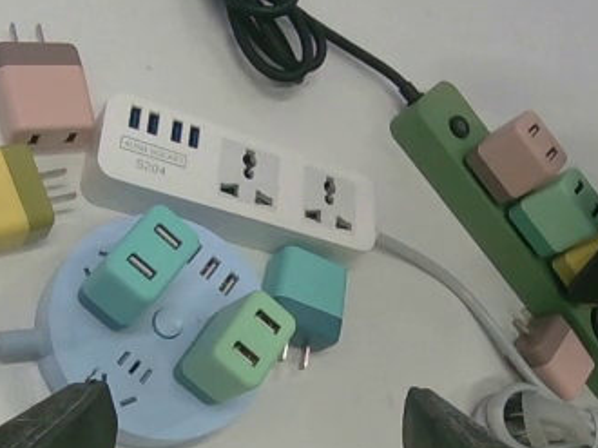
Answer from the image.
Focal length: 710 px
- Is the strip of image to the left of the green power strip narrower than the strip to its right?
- No.
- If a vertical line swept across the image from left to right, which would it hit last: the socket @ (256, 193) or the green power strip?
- The green power strip.
